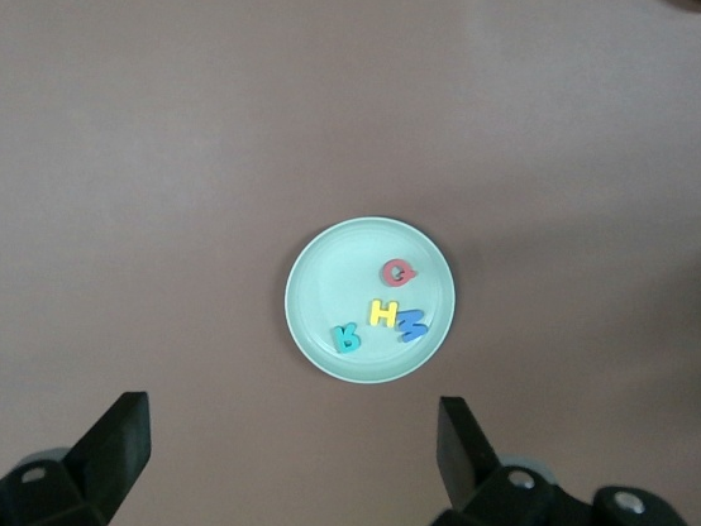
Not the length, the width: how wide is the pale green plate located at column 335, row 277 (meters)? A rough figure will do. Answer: 0.20 meters.
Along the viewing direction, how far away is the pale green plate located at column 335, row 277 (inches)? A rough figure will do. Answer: 23 inches.
